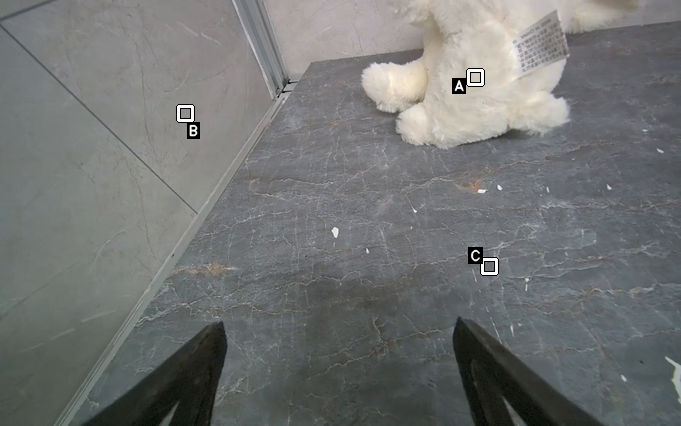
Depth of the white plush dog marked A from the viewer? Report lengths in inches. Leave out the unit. 7.0
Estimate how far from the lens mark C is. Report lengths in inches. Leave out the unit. 6.4
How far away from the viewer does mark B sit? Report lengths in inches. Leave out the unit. 12.3
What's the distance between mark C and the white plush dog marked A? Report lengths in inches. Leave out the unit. 5.1
